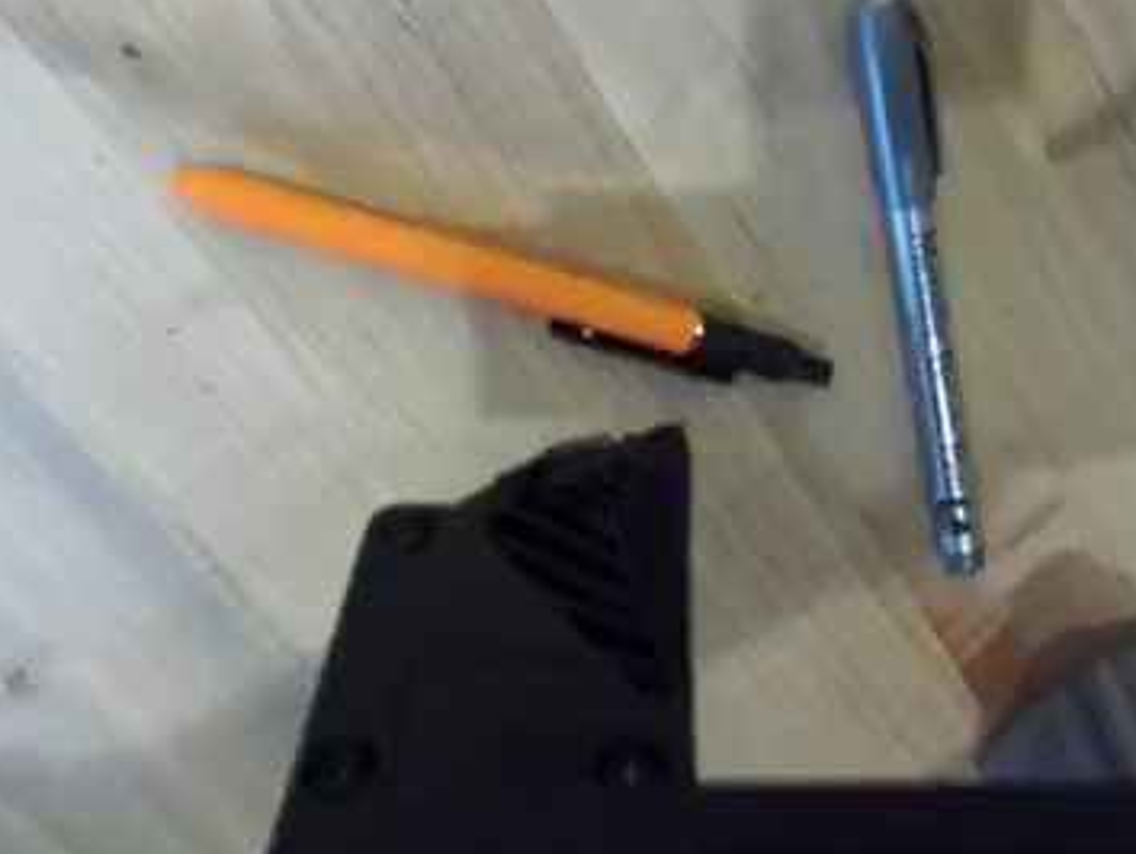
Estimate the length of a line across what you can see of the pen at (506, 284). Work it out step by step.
Physical size: about 14.5 cm
Opposite edges: (172, 184), (826, 381)
Size in the image = sqrt((826 - 172)^2 + (381 - 184)^2) = 683 px
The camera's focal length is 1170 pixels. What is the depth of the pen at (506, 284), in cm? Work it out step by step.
Depth = focal length * physical size / size in the image = 1170 * 14.5 / 683 = 24.8 cm
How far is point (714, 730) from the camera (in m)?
0.314
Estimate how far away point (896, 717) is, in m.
0.318
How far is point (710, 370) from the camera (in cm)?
26.4
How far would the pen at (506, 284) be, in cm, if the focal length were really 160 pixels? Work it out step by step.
Depth = focal length * physical size / size in the image = 160 * 14.5 / 683 = 3.4 cm
